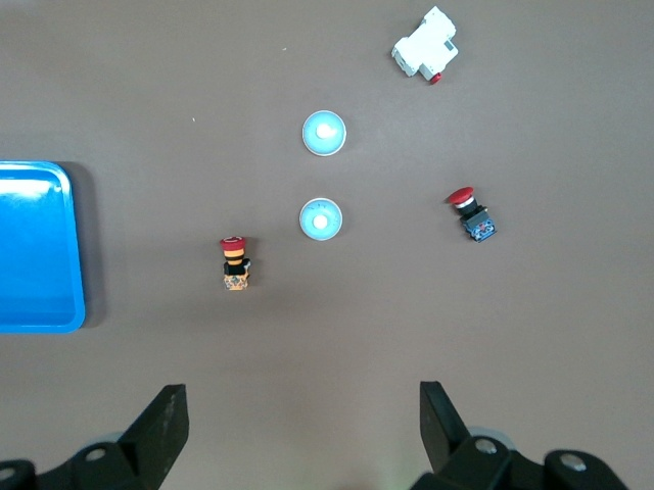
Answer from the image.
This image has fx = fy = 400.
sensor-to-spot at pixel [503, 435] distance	26.3 in
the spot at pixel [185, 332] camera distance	25.3 in
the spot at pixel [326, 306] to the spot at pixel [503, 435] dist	14.9 in
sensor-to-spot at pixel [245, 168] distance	23.3 in
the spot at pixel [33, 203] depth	23.7 in
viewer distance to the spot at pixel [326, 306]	24.8 in
